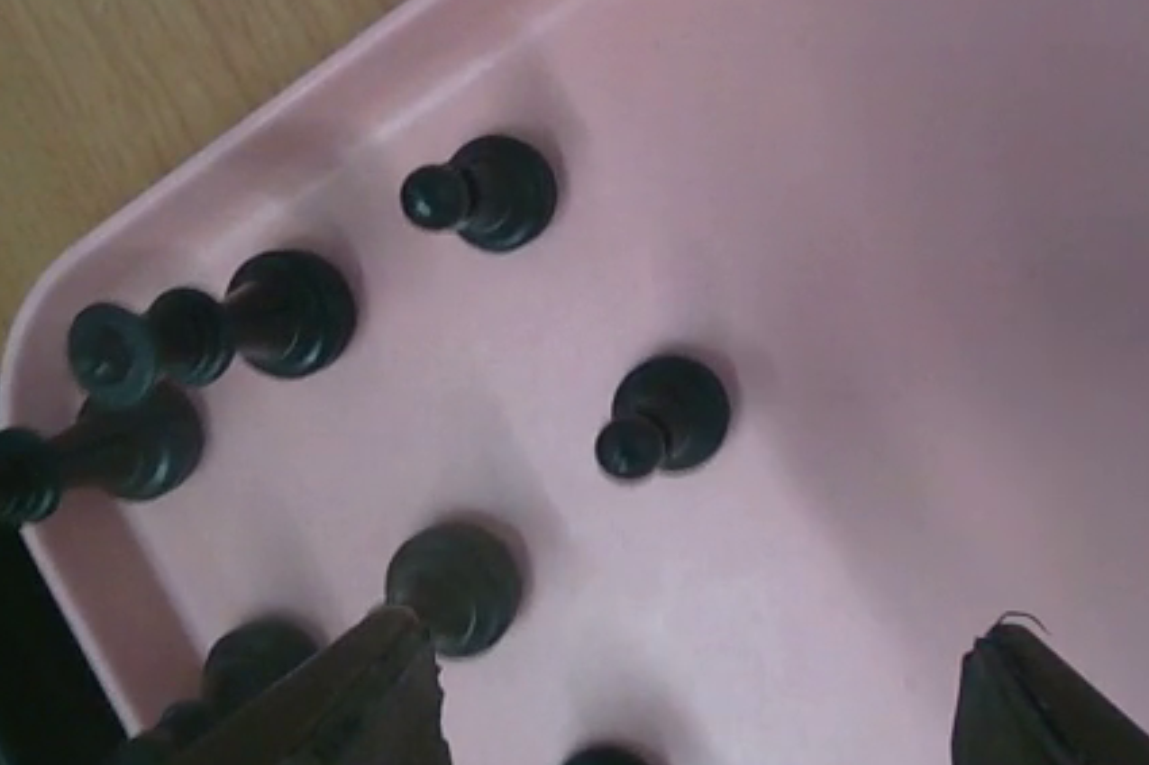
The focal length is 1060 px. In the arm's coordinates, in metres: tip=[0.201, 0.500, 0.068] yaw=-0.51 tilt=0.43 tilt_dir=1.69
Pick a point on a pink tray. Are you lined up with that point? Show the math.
Pink tray: at (1047, 71)
Going straight down, the gripper lands at: (804, 522)
Offset right in the picture ≈ 0.029 m
Offset up in the picture ≈ 0.057 m
Picture right, in the arm's axes = (cos(yaw), sin(yaw)) = (cos(-0.51), sin(-0.51)) = (0.873, -0.488)
Picture up, in the arm's axes = (-sin(yaw), cos(yaw)) = (0.488, 0.873)
Move = offset right × picture right + offset up × picture up = 0.029 × (0.873, -0.488) + 0.057 × (0.488, 0.873) = (0.053, 0.036) m
New position = tip + move = (0.201, 0.500) + (0.053, 0.036) = (0.254, 0.536) m
Length of the move = √(0.053² + 0.036²) = 0.064 m
Lined up (within 0.02 m)? 0.064 ≥ 0.02, so no
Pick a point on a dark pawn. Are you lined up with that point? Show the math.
Dark pawn: at (493, 193)
Going straight down, the gripper lands at: (804, 522)
Offset right in the picture ≈ -0.038 m
Offset up in the picture ≈ 0.043 m
Picture right, in the arm's axes = (cos(yaw), sin(yaw)) = (cos(-0.51), sin(-0.51)) = (0.873, -0.488)
Picture up, in the arm's axes = (-sin(yaw), cos(yaw)) = (0.488, 0.873)
Move = offset right × picture right + offset up × picture up = -0.038 × (0.873, -0.488) + 0.043 × (0.488, 0.873) = (-0.012, 0.056) m
New position = tip + move = (0.201, 0.500) + (-0.012, 0.056) = (0.189, 0.556) m
Length of the move = √((-0.012)² + 0.056²) = 0.057 m
Lined up (within 0.02 m)? 0.057 ≥ 0.02, so no
